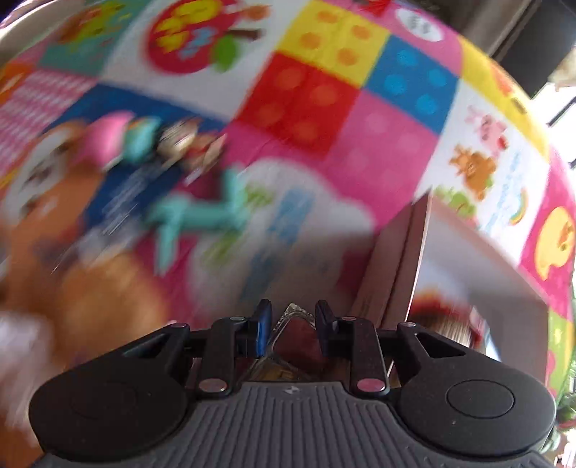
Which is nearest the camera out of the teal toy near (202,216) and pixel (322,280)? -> the teal toy near (202,216)
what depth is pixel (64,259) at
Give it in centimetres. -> approx. 13.6 centimetres
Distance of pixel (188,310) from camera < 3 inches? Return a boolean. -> false
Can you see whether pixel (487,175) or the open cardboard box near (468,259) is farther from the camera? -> pixel (487,175)
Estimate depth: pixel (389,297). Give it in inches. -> approx. 5.6 inches
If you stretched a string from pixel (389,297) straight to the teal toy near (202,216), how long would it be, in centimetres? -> approx. 12.4 centimetres
